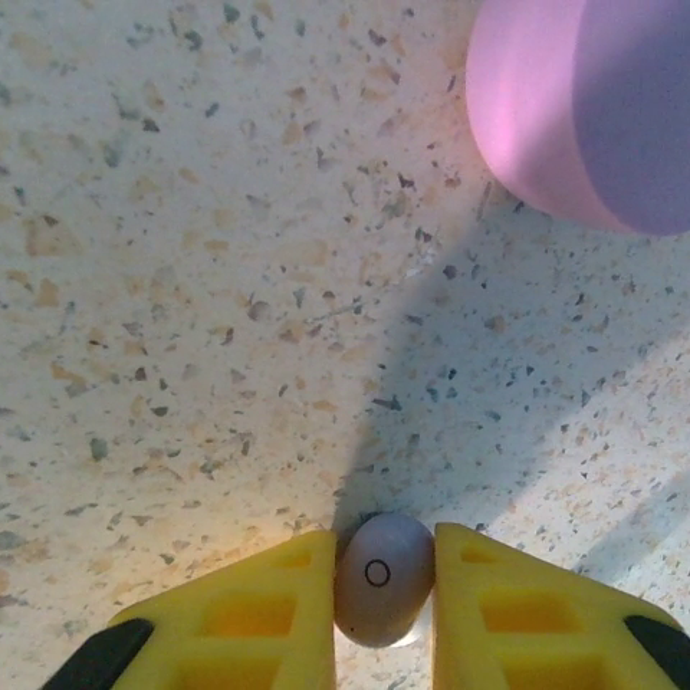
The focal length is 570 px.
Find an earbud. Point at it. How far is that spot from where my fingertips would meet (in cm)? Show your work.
Where the fingertips would meet: at (384, 559), depth: about 9.3 cm
Earbud: at (384, 574), depth: about 8.5 cm
Forward = object depth - fingertip depth = 8.5 - 9.3 = -0.8 cm
Right of the fingertips: about 0.0 cm
Down from the fingertips: about -0.1 cm
Straight-line distance = sqrt(forward^2 + right^2 + down^2) = sqrt((-0.8)^2 + 0.0^2 + (-0.1)^2) = 0.8 cm
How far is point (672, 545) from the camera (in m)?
0.146
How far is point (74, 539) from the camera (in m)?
0.074
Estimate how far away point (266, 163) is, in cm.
6.9
